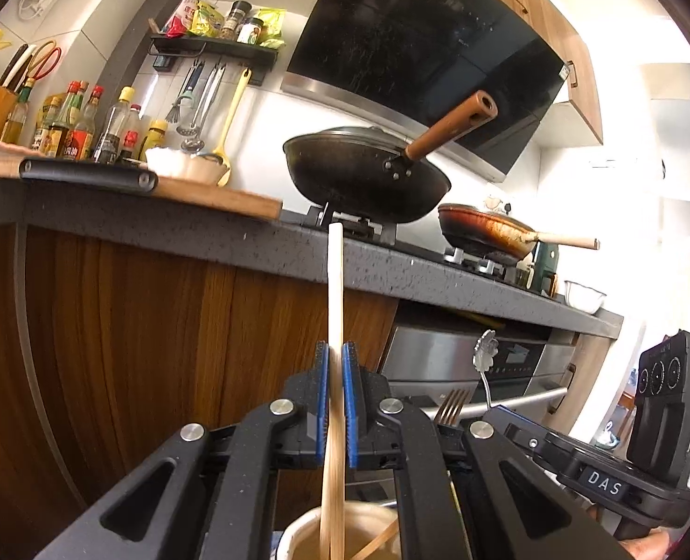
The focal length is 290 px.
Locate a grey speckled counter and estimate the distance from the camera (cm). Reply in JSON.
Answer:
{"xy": [197, 228], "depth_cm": 21.8}

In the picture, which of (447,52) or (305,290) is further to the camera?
(447,52)

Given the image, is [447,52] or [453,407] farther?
[447,52]

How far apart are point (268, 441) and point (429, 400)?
363 mm

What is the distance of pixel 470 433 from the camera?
0.067 m

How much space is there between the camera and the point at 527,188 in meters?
1.117

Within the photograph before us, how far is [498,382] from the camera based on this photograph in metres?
0.447

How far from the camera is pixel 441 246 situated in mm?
997

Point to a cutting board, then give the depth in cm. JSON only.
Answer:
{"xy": [225, 201], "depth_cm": 19.4}

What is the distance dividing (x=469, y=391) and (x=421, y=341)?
16.3 centimetres

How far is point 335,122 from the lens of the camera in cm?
79.6

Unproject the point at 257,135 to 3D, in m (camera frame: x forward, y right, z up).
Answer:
(0.734, -0.250, 0.423)

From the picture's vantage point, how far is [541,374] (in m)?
0.507

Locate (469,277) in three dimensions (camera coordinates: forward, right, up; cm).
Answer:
(32.5, 15.1, 0.3)

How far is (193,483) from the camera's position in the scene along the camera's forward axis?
0.164ft

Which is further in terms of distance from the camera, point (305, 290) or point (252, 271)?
point (305, 290)

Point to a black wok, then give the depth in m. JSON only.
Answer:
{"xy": [365, 173], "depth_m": 0.448}

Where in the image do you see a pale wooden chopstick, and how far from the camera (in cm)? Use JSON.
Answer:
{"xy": [336, 294], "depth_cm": 14.1}

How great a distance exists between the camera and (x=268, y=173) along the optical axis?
770 mm

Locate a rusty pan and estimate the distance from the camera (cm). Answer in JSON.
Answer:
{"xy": [486, 228], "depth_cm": 65.1}

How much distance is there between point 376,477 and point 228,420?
28.1 cm

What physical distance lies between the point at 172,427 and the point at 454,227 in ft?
2.512

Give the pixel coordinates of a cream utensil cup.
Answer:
(297, 541)
